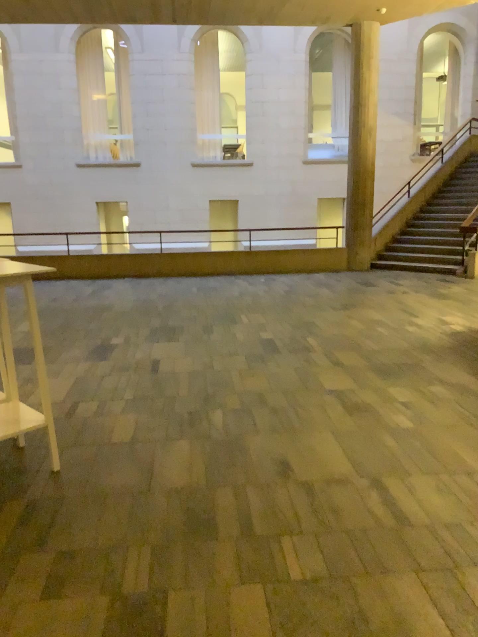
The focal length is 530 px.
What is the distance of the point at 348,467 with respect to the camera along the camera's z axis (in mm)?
3053

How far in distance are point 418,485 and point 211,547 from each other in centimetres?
120

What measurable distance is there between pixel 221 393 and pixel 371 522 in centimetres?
189

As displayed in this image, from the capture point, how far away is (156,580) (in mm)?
2182

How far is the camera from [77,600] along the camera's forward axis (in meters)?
2.08

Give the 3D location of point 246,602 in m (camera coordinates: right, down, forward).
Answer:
(0.03, 1.13, 2.06)

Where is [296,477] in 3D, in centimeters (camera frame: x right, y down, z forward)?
(32, 92, 296)

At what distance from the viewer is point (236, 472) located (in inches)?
119

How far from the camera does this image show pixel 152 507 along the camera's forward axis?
8.82 ft

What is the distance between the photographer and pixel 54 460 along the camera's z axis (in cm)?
303

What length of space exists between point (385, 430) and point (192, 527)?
157 centimetres

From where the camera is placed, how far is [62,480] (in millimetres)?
2955

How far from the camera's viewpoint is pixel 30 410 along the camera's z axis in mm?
3176

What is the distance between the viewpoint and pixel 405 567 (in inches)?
87.8

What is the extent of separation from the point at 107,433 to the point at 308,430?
134 cm

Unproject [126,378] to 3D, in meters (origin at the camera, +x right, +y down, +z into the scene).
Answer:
(-0.95, 0.57, 4.55)

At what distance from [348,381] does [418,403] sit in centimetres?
64
